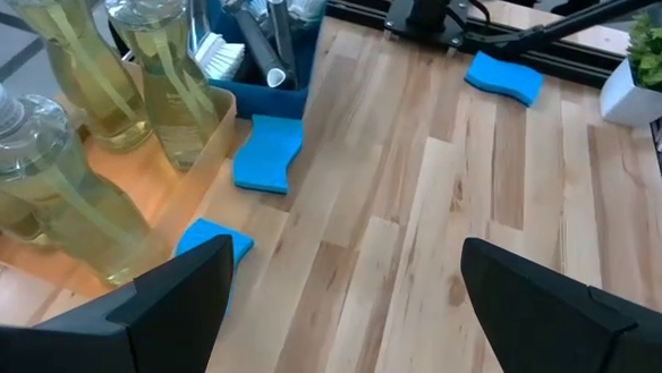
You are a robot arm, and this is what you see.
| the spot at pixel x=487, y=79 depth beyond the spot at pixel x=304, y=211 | 13.2cm |
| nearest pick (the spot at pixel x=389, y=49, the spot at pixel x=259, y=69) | the spot at pixel x=259, y=69 |
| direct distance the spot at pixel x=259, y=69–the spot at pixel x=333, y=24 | 21.7cm |
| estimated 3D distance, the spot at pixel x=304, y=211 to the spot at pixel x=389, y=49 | 32.9cm |
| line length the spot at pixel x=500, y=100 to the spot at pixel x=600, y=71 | 18.2cm |
